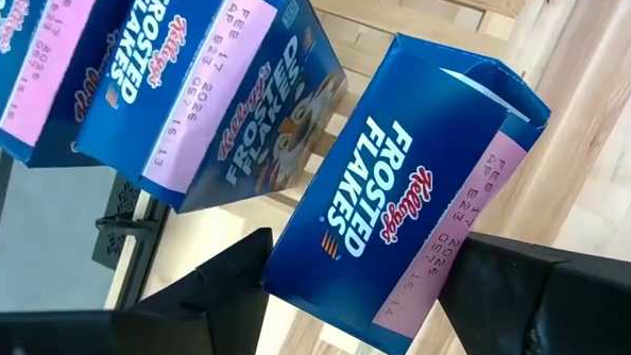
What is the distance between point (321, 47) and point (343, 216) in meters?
0.090

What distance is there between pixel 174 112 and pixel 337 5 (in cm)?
29.7

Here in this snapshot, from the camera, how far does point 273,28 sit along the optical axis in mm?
100

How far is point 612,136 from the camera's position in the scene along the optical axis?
32.3cm

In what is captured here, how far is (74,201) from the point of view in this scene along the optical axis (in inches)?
52.24

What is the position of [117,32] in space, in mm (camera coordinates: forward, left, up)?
(110, 63, 46)

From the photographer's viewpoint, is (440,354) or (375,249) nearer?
(375,249)

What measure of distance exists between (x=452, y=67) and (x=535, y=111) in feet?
0.071

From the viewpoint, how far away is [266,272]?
0.291 feet

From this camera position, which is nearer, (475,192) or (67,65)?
(475,192)

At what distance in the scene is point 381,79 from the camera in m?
0.079

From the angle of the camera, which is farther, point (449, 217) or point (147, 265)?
point (147, 265)

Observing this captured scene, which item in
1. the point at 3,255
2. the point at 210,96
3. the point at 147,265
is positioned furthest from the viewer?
the point at 3,255

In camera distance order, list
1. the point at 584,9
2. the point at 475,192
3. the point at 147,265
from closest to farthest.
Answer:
the point at 475,192 < the point at 584,9 < the point at 147,265

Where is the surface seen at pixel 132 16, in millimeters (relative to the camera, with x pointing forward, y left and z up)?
(97, 52, 46)

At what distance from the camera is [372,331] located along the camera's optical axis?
0.087 m

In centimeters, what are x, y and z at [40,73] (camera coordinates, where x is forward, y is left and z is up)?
(10.4, 8.3, 3.1)

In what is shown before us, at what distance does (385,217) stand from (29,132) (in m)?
0.111

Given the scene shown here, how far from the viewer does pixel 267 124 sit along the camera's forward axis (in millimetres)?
133

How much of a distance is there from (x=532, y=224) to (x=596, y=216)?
0.057 metres

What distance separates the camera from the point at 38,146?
0.352 ft

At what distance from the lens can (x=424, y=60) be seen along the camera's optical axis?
76mm

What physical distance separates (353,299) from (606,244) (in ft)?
1.211
